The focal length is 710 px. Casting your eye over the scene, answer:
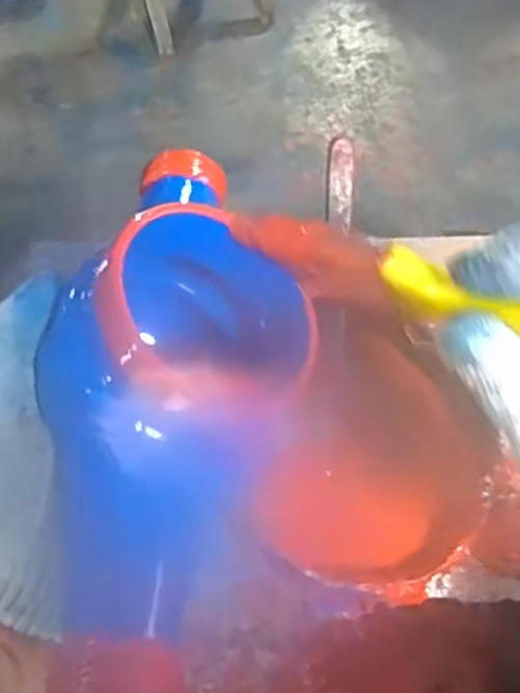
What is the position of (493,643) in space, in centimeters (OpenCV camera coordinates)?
(20.0, 25.4, 66.7)

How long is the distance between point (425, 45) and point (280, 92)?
0.236 meters

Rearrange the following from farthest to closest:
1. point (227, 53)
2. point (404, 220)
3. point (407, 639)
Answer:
point (227, 53) > point (404, 220) > point (407, 639)

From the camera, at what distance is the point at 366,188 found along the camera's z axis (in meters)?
0.884

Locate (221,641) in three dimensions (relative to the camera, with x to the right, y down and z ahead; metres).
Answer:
(-0.036, 0.262, 0.668)

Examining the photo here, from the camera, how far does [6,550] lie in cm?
24.9

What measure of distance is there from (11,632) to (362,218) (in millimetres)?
704

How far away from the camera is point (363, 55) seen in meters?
0.977

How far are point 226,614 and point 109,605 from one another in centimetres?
42.9

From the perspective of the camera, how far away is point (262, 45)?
0.964m

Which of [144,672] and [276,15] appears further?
[276,15]

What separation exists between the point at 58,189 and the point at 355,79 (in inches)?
16.93

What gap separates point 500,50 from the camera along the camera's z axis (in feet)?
3.337

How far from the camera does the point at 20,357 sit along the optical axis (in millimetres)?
253

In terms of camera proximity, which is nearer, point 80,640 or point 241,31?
point 80,640

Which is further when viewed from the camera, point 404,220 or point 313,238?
point 404,220

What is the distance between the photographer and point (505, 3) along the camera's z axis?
3.441 feet

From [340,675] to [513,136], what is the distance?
0.668m

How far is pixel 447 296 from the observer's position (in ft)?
0.737

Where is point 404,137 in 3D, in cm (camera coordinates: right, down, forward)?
(18.6, -27.2, 91.5)

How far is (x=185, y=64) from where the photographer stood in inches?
37.34

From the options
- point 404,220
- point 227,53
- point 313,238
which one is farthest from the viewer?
point 227,53

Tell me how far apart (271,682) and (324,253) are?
528 millimetres
